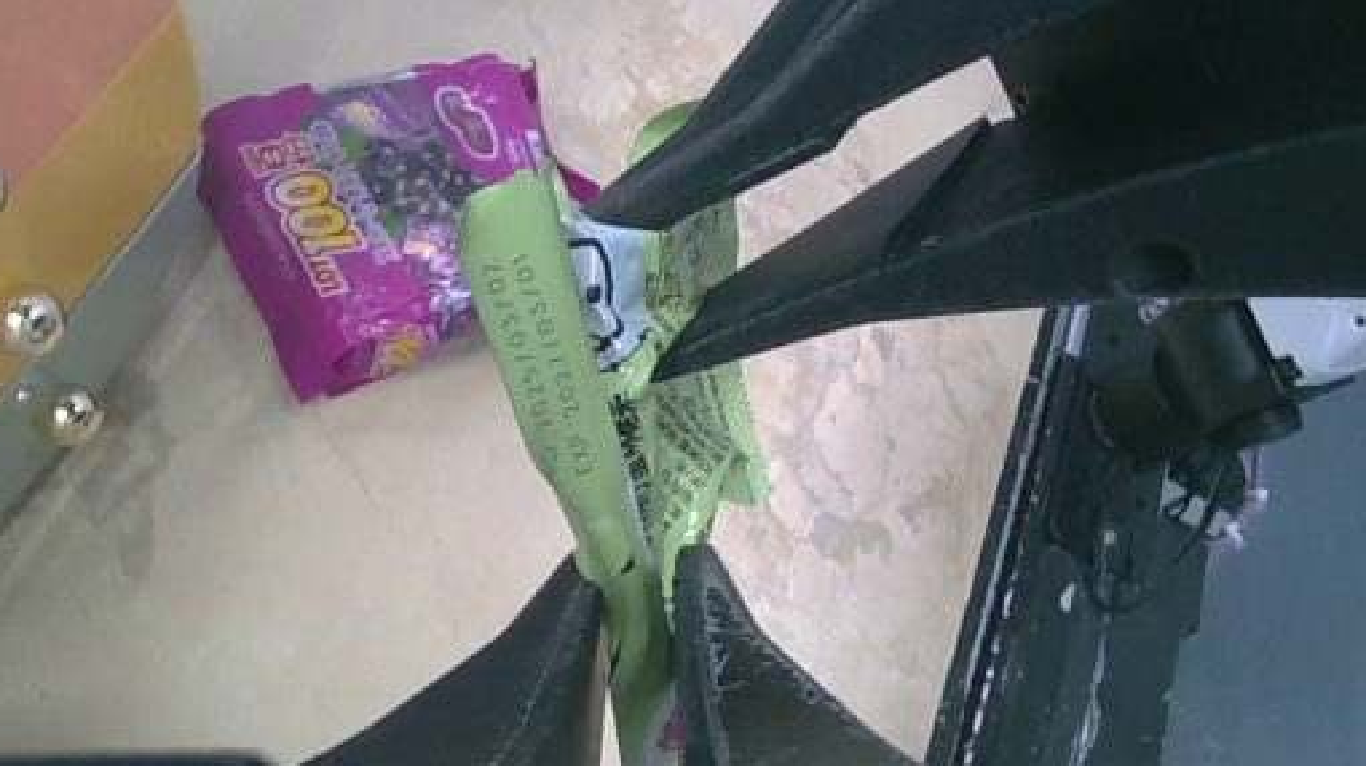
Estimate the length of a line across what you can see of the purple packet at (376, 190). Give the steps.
Actual size ≈ 13.4 cm
Endpoints: (357, 83), (408, 362)
Size in the image = √((408 - 357)² + (362 - 83)²) = 284 px
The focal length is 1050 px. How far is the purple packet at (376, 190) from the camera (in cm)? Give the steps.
Distance from the camera = focal length · actual size / size in the image = 1050 · 13.4 / 284 = 49.5 cm
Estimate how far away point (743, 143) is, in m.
0.136
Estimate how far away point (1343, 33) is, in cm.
11.1
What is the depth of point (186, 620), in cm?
42.7
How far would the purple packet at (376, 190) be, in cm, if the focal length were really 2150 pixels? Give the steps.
Distance from the camera = focal length · actual size / size in the image = 2150 · 13.4 / 284 = 101.4 cm
